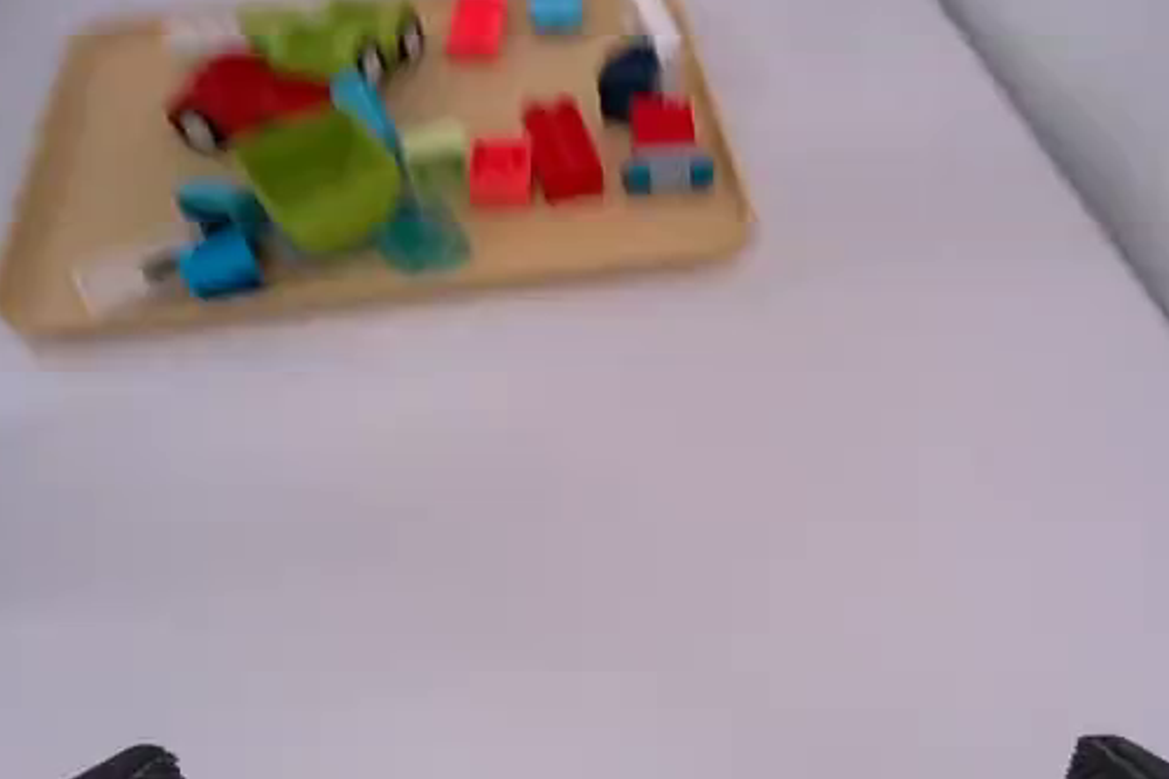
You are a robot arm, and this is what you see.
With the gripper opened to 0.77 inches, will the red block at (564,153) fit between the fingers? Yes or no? no
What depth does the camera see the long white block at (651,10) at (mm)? 529 millimetres
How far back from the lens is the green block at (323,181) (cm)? 46.9 centimetres
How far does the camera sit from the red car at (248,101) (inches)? 19.7 inches
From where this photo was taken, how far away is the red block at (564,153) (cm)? 48.1 centimetres
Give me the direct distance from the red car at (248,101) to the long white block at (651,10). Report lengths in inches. 9.1 inches
